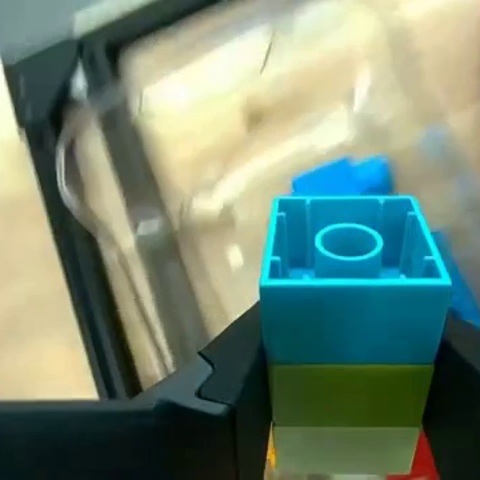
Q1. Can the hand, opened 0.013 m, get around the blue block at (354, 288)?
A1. no

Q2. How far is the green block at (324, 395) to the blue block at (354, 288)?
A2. Close to 0.027 m.

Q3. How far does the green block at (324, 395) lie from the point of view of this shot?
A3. The depth is 0.084 m.

